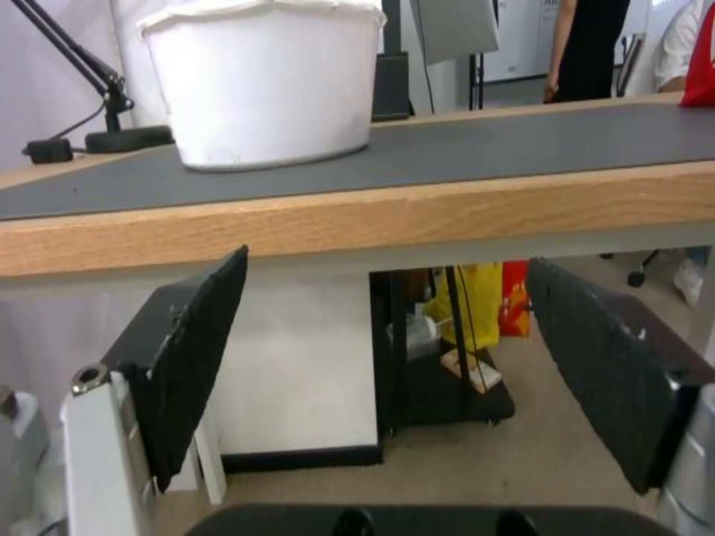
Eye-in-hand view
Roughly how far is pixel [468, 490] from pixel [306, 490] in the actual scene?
approximately 466 millimetres
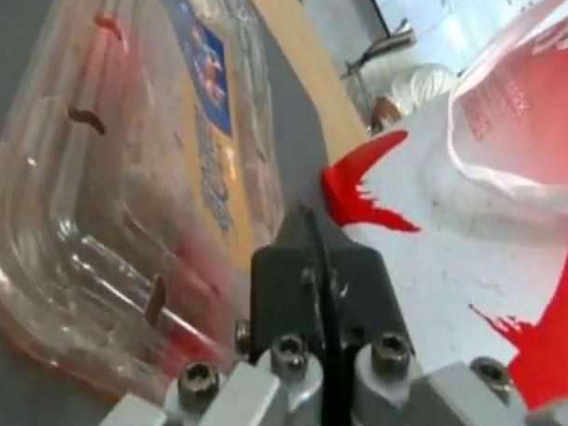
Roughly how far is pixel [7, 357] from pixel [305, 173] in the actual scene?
approximately 304 millimetres
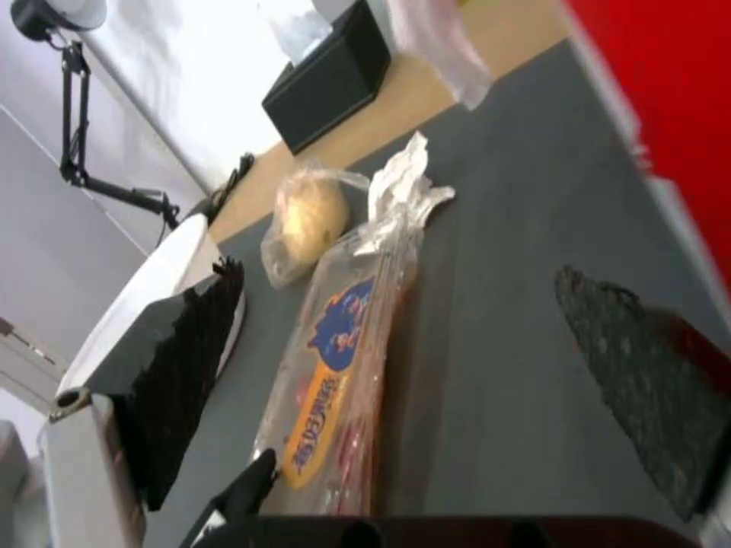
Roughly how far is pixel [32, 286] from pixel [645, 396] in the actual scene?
approximately 1317 millimetres
